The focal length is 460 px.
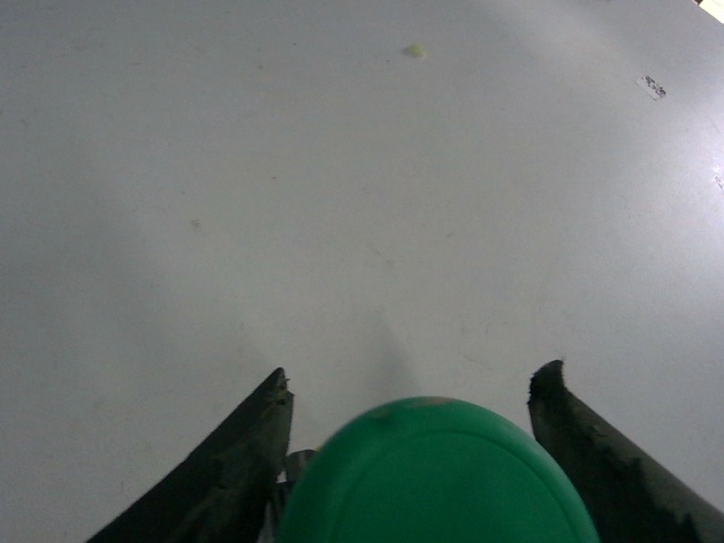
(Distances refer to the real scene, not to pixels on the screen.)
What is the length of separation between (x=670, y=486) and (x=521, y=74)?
0.23 m

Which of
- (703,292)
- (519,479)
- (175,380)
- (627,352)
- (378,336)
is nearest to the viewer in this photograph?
(519,479)

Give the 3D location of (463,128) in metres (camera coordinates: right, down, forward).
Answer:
(0.045, -0.064, 0.208)

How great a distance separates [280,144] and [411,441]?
0.13 metres

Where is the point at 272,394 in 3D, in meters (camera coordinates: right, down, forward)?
(-0.017, 0.023, 0.087)

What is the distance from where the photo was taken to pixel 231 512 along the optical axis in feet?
0.23

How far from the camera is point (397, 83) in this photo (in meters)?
0.21

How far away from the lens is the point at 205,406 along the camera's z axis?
0.382 ft

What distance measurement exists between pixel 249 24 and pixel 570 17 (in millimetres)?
214

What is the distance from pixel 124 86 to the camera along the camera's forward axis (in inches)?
6.70

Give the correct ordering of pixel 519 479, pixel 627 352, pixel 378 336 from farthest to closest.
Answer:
pixel 627 352 > pixel 378 336 > pixel 519 479

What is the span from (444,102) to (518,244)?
0.08 meters

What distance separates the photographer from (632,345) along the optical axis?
164 millimetres

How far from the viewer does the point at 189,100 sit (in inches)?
6.87

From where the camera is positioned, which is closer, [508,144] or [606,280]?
[606,280]

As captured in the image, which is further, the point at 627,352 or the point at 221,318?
the point at 627,352

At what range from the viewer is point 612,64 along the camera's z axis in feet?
0.92

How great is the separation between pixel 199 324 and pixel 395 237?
0.07 metres

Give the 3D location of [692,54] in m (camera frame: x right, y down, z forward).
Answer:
(0.228, -0.150, 0.320)

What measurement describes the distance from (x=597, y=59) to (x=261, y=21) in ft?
0.66

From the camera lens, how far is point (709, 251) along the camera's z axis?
0.21 meters

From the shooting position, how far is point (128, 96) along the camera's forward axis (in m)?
0.17

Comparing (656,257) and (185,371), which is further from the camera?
(656,257)
